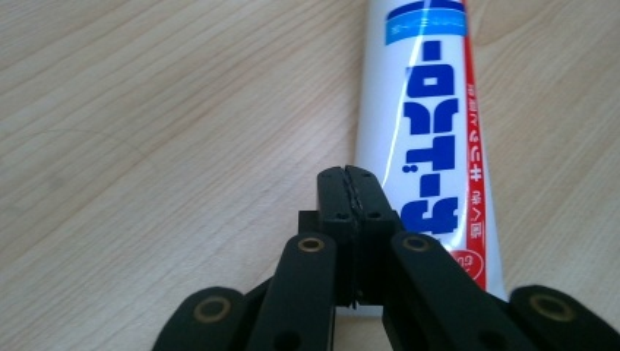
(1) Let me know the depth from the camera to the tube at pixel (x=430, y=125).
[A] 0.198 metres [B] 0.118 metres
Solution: B
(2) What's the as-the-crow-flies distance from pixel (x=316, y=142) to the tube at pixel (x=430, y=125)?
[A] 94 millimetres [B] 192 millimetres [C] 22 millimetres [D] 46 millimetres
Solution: D
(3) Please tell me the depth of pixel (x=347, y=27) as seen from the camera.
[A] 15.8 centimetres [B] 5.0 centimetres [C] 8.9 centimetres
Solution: A
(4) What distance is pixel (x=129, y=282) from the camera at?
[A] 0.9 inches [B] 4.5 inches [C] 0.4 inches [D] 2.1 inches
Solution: B
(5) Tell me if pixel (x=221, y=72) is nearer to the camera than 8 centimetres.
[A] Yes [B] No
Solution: B
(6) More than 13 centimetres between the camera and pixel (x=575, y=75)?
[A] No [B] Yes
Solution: B
